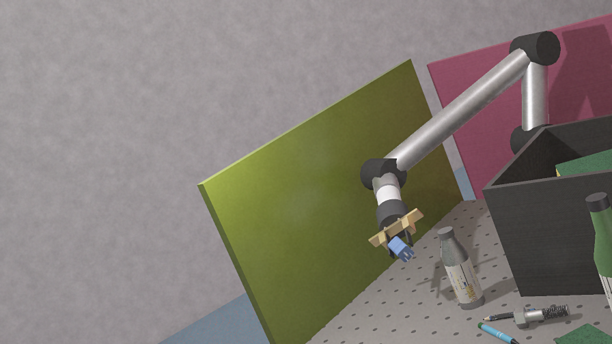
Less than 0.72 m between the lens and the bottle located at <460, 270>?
no
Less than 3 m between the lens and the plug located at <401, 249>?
yes
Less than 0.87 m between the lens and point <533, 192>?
no
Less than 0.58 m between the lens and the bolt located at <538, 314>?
no
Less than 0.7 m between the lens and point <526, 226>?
no
